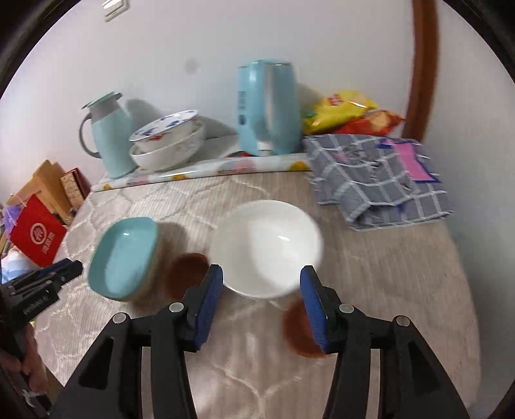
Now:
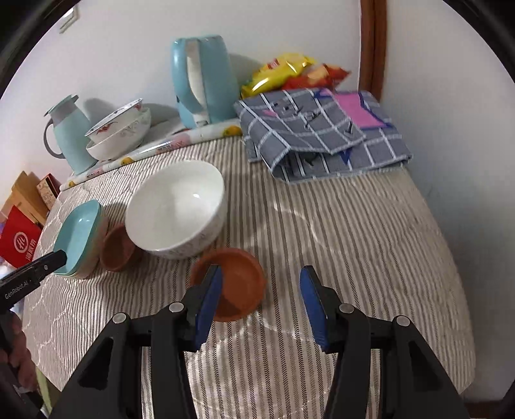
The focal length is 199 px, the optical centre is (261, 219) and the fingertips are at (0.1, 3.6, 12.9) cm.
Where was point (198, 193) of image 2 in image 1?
[285, 236]
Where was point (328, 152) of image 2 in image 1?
[392, 205]
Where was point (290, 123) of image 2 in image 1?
[358, 171]
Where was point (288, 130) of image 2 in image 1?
[359, 180]
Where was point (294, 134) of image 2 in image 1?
[365, 184]
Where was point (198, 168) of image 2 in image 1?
[284, 209]
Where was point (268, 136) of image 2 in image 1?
[347, 186]
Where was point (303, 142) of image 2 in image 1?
[374, 194]
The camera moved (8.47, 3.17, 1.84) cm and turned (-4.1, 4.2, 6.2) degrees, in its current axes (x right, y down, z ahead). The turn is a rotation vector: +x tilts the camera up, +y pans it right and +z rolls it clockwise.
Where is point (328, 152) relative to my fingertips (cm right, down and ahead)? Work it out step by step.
Match in image 1: (392, 205)
Lens distortion: too large to triangulate
Depth ≈ 26.1 cm
Right of the camera ≈ 9.6 cm
Down from the camera ≈ -9.5 cm
Offset = (right, down, depth) - fingertips = (9.6, -9.5, 26.1) - (0.1, 3.6, 12.9) = (9.5, -13.1, 13.2) cm
Is that point where the fingertips would close? no
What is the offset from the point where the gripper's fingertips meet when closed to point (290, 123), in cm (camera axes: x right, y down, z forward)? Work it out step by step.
Match in image 1: (358, 171)
Lens distortion: too large to triangulate
Depth ≈ 28.2 cm
Right of the camera ≈ 4.4 cm
Down from the camera ≈ -15.0 cm
Offset = (right, down, depth) - fingertips = (4.4, -15.0, 28.2) - (0.1, 3.6, 12.9) = (4.3, -18.6, 15.3) cm
Is that point where the fingertips would close? no
